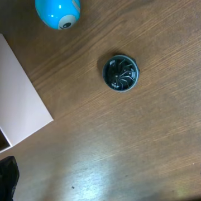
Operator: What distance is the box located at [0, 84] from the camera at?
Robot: 0.284 m
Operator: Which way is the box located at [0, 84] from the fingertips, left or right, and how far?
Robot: 0.166 m left
